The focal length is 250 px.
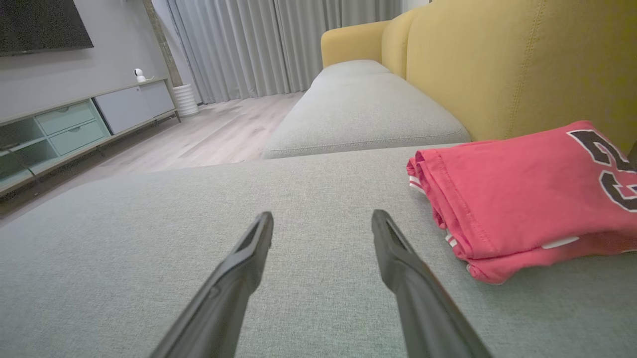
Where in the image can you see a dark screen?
(40, 24)

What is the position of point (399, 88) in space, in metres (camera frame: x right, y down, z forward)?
(0.314, -0.429, 0.946)

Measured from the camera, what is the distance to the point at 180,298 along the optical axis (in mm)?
218

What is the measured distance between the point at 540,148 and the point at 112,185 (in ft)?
2.225

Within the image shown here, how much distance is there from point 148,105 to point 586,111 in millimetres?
3076

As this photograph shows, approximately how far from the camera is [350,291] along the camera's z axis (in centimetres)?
20.1

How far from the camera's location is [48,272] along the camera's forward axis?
274 millimetres

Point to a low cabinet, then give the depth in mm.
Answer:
(74, 130), 1751 mm

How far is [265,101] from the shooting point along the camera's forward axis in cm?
329.3

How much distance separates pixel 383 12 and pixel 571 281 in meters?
3.826

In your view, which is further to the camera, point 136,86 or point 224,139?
point 136,86

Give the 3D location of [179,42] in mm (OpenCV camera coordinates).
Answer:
(-1988, -2239, 3427)

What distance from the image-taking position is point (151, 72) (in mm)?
2869

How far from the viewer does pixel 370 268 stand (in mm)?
215

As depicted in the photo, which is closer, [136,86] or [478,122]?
[478,122]

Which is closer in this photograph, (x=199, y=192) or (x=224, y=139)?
(x=199, y=192)

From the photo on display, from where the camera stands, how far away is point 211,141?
2.036 meters

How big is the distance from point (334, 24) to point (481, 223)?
3782 mm

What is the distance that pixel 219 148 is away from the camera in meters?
1.820

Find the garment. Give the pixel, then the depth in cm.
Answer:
[523,188], 19.3 cm
